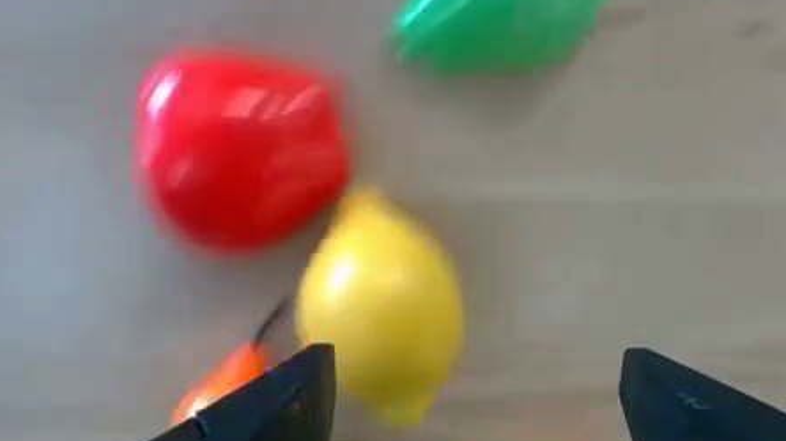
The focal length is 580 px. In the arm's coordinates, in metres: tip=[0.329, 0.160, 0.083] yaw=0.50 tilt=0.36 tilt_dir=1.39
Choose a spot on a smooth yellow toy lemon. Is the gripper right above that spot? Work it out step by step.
Smooth yellow toy lemon: pixel (381, 330)
Going straight down, the gripper lands at: (434, 347)
Offset right in the picture ~ -0.013 m
Offset up in the picture ~ 0.005 m
Picture right, in the arm's axes = (cos(yaw), sin(yaw)) = (cos(0.50), sin(0.50)) = (0.878, 0.479)
Picture up, in the arm's axes = (-sin(yaw), cos(yaw)) = (-0.479, 0.878)
Move = offset right * picture right + offset up * picture up = -0.013 * (0.878, 0.479) + 0.005 * (-0.479, 0.878) = (-0.014, -0.002) m
Goal = tip + move = (0.329, 0.160) + (-0.014, -0.002) = (0.315, 0.158) m
Length of the move = sqrt((-0.014)**2 + (-0.002)**2) = 0.014 m
Lined up (within 0.02 m)? 0.014 < 0.02, so yes
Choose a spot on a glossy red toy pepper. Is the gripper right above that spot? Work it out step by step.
Glossy red toy pepper: pixel (239, 147)
Going straight down, the gripper lands at: (434, 347)
Offset right in the picture ~ -0.046 m
Offset up in the picture ~ 0.049 m
Picture right, in the arm's axes = (cos(yaw), sin(yaw)) = (cos(0.50), sin(0.50)) = (0.878, 0.479)
Picture up, in the arm's axes = (-sin(yaw), cos(yaw)) = (-0.479, 0.878)
Move = offset right * picture right + offset up * picture up = -0.046 * (0.878, 0.479) + 0.049 * (-0.479, 0.878) = (-0.064, 0.021) m
Goal = tip + move = (0.329, 0.160) + (-0.064, 0.021) = (0.265, 0.181) m
Length of the move = sqrt((-0.064)**2 + 0.021**2) = 0.067 m
Lined up (within 0.02 m)? 0.067 >= 0.02, so no
